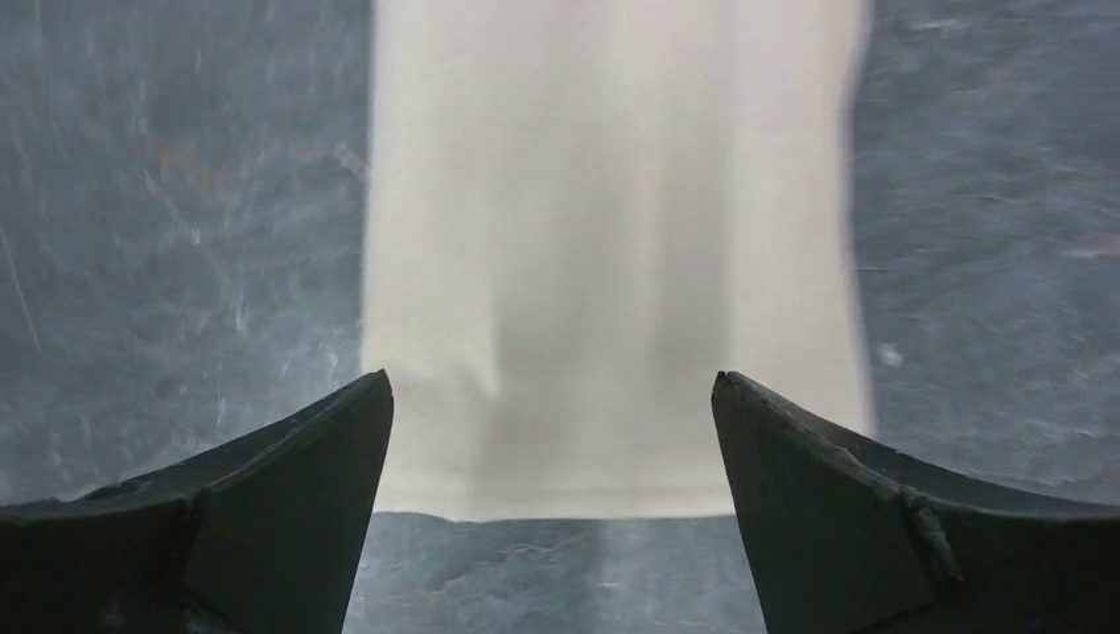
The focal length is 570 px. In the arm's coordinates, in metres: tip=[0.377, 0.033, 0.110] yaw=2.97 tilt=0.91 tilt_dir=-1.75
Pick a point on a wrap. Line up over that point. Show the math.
Wrap: pixel (608, 238)
Spot straight below the gripper: (551, 363)
Gap right in the image ≈ 0.025 m
Gap up in the image ≈ 0.055 m
Image right, in the arm's axes = (cos(yaw), sin(yaw)) = (cos(2.97), sin(2.97)) = (-0.985, 0.171)
Image up, in the arm's axes = (-sin(yaw), cos(yaw)) = (-0.171, -0.985)
Move = gap right · image right + gap up · image up = 0.025 · (-0.985, 0.171) + 0.055 · (-0.171, -0.985) = (-0.034, -0.050) m
Goal = tip + move = (0.377, 0.033) + (-0.034, -0.050) = (0.343, -0.017) m
Length of the move = √((-0.034)² + (-0.050)²) = 0.060 m
Lined up already (within 0.02 m)? 0.060 ≥ 0.02, so no
